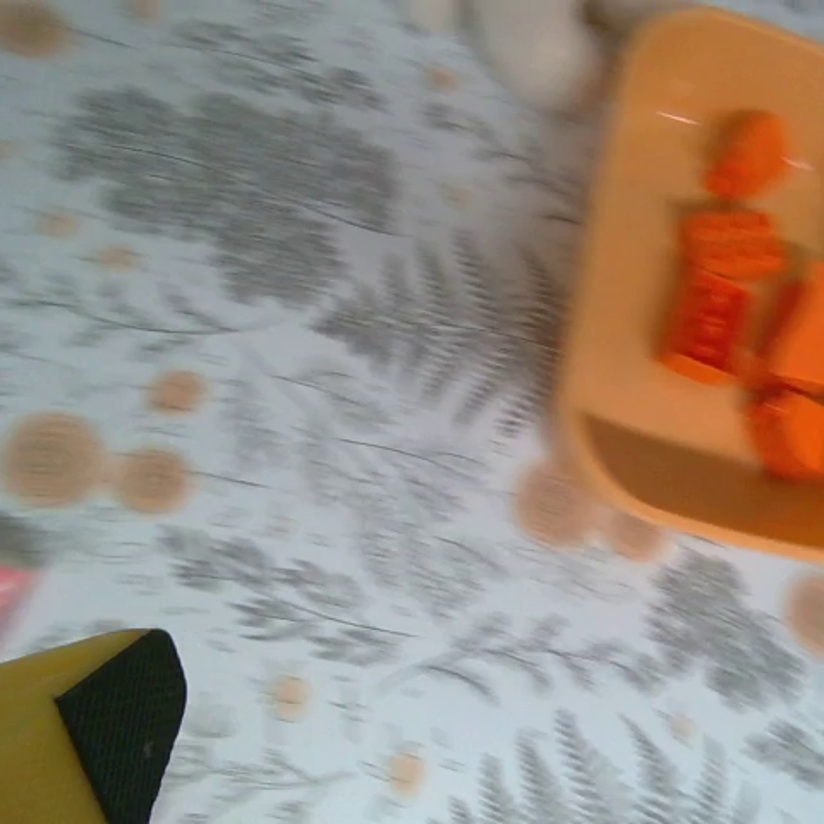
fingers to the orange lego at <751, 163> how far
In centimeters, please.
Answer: 32.6 cm
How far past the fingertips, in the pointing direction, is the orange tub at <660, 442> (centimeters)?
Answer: 21.9 cm
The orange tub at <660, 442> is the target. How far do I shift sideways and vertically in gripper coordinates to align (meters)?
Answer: right: 0.080 m, down: 0.083 m
